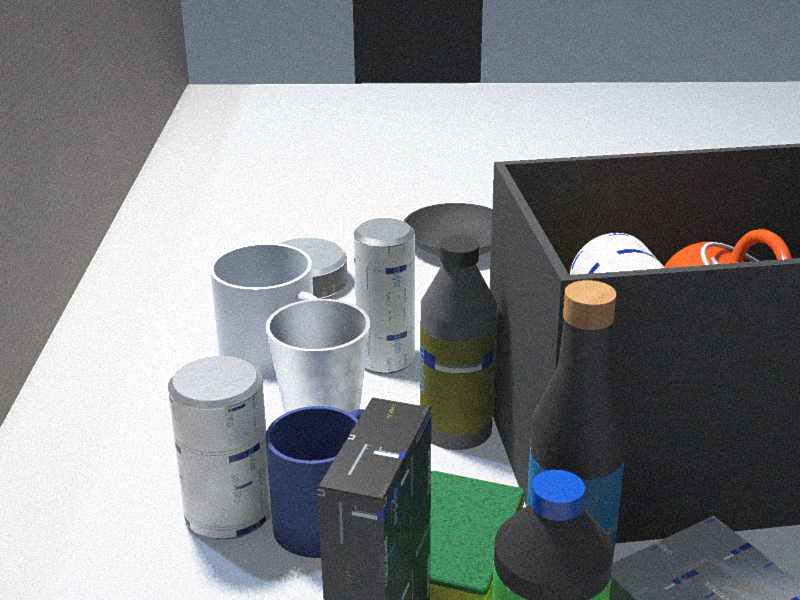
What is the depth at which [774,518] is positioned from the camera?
0.828 m

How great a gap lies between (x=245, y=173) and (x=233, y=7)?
3451 mm

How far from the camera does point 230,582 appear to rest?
0.786 m

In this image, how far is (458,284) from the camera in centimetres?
86.0

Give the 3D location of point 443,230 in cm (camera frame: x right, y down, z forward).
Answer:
(4.9, -7.8, 127.1)

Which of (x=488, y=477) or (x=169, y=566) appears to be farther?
(x=488, y=477)

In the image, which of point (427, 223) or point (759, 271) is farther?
point (427, 223)

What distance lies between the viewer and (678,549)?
2.444 feet

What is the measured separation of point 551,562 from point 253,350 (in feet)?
1.433

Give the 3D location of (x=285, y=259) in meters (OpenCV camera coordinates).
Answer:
(-0.107, -0.038, 1.054)

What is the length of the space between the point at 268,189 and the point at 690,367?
2.469 ft

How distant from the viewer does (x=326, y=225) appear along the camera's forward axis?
129.7 centimetres

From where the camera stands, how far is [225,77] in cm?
386.3

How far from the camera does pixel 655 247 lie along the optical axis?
3.046 ft

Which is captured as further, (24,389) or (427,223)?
(427,223)

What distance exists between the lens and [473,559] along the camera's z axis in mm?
752

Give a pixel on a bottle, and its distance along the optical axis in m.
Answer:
[458, 348], 0.872 m

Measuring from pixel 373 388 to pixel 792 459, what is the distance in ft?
1.188
